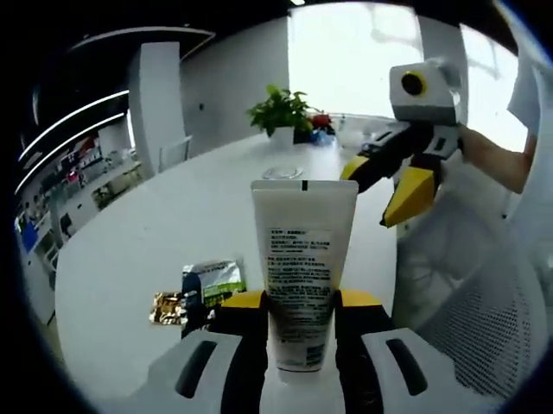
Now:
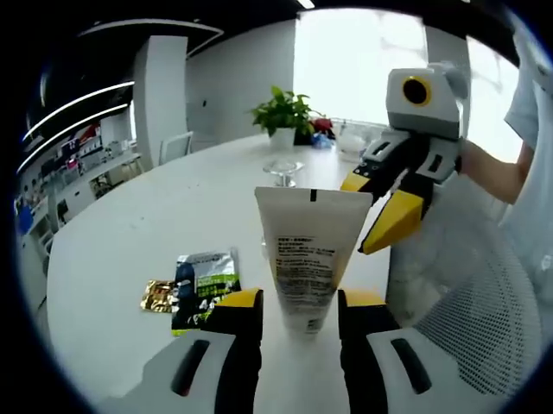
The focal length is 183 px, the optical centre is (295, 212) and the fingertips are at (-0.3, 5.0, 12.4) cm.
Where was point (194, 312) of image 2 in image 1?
[203, 323]
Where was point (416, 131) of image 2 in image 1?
[415, 120]
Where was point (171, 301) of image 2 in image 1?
[179, 312]
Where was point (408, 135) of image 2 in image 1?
[408, 124]
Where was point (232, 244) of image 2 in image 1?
[235, 251]
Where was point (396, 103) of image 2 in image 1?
[396, 97]
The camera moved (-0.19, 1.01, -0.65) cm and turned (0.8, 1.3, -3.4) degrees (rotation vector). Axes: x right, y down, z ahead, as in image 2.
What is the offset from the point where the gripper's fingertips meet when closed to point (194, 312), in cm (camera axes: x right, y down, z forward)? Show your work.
In image 1: (203, 323)
Lens distortion: too large to triangulate
Depth ~ 19.7 cm
Right of the camera ~ -13.9 cm
Down from the camera ~ 13.9 cm
Offset = (right, down, depth) - fingertips = (-13.9, 13.9, 19.7) - (-0.3, 5.0, 12.4) = (-13.6, 8.9, 7.3) cm
Between the fingers? no
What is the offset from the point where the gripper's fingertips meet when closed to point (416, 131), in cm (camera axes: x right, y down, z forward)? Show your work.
In image 1: (415, 120)
Lens distortion: too large to triangulate
Depth ~ 13.5 cm
Right of the camera ~ 11.5 cm
Down from the camera ~ -7.7 cm
Offset = (right, down, depth) - fingertips = (11.5, -7.7, 13.5) - (-0.3, 5.0, 12.4) = (11.8, -12.7, 1.1) cm
Between the fingers? no
